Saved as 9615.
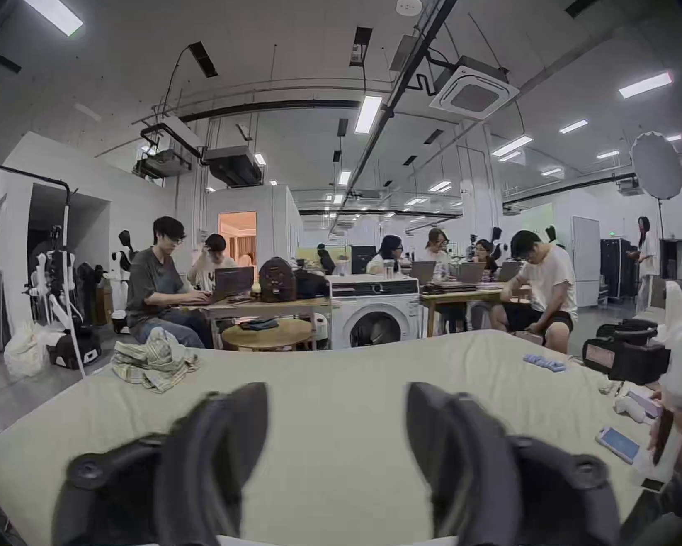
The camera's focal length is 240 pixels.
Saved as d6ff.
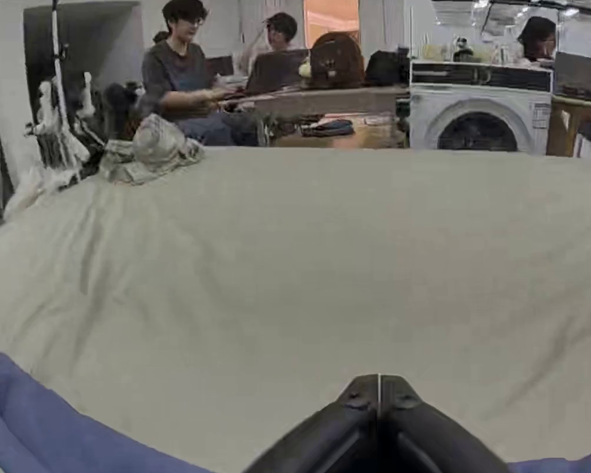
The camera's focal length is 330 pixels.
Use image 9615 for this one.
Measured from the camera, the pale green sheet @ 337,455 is 0.40 meters away.
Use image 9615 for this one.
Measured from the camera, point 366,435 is 0.47 meters away.
